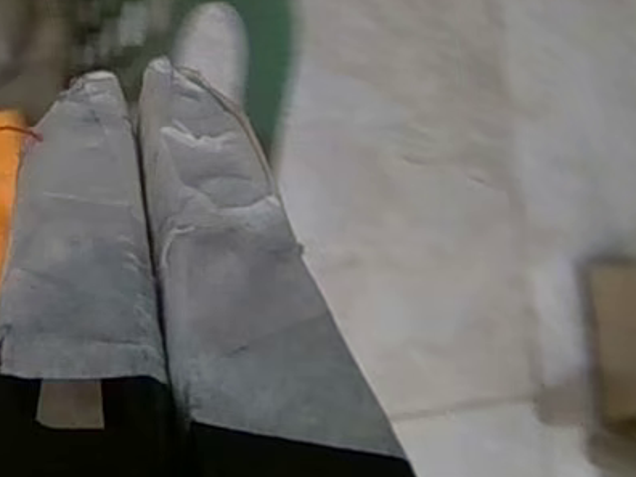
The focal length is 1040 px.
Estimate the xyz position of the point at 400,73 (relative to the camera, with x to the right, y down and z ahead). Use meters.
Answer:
(0.052, -0.113, 0.735)

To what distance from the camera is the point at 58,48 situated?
0.480m

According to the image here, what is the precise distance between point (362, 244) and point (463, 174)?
0.088 m

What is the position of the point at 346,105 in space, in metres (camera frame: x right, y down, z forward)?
(0.016, -0.090, 0.720)

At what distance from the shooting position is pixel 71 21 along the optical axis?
0.477 meters

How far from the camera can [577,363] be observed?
786mm

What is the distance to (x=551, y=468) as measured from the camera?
30.65 inches

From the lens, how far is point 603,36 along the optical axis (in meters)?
0.795

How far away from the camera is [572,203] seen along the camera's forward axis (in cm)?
78.4

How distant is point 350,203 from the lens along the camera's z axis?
72.0 centimetres

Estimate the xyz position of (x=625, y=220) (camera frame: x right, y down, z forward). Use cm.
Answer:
(20.5, -1.5, 80.0)

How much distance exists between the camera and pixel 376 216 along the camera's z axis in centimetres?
72.7

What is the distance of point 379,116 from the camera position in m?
0.729
